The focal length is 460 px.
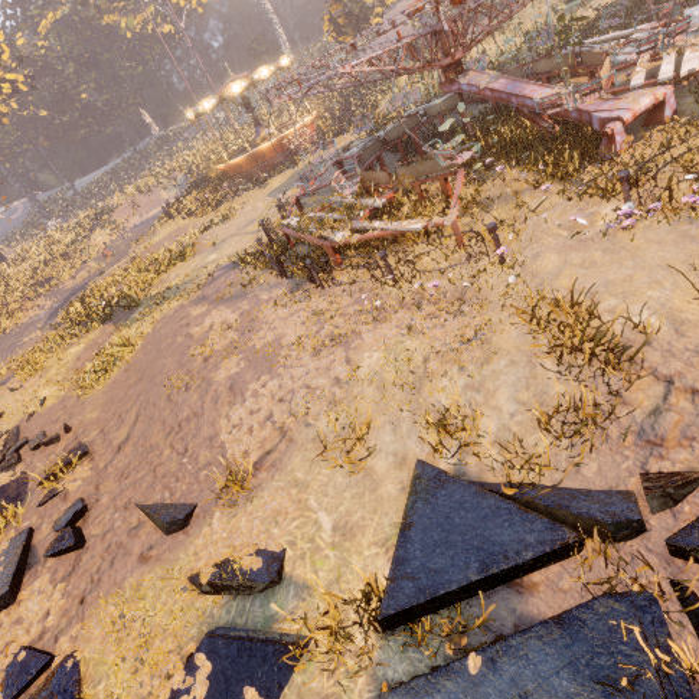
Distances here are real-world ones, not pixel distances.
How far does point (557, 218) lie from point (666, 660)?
6.94m

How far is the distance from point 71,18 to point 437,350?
86.4 m

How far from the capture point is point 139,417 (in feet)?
31.7

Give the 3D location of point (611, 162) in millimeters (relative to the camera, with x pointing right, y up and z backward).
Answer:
(5077, 3671, -9096)

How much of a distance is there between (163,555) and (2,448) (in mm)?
8363

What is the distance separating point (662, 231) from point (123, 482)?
378 inches

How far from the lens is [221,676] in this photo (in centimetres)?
472

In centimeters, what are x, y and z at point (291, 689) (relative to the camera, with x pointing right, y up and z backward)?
(-55, -313, -443)

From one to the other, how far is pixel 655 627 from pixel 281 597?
11.3ft

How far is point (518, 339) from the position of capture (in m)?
6.36

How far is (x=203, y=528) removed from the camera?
6505mm

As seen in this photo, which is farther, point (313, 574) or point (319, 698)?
point (313, 574)

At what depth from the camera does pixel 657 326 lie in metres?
5.53

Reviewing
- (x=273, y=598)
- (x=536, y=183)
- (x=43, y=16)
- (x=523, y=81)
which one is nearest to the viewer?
(x=273, y=598)

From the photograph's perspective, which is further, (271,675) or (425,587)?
(271,675)

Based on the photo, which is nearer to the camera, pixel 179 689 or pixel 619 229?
pixel 179 689

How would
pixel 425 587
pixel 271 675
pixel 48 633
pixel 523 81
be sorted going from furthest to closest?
pixel 523 81, pixel 48 633, pixel 271 675, pixel 425 587

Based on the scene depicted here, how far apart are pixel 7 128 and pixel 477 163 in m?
78.4

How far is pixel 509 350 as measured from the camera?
623cm

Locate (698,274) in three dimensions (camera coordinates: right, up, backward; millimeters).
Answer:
(4293, 947, -5931)

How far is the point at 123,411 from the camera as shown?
409 inches

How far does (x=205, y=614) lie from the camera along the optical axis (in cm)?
542

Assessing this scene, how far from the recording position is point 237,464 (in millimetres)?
6923
